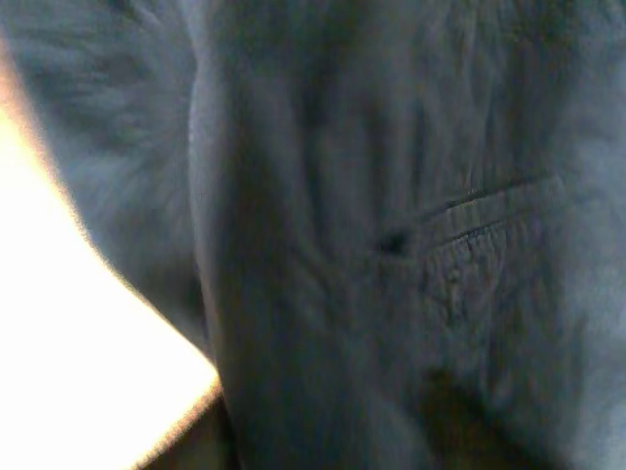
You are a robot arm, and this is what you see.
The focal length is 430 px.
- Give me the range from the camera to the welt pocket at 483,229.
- Approximately 15.5 centimeters.
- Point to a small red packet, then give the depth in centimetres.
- I can't spot any small red packet.
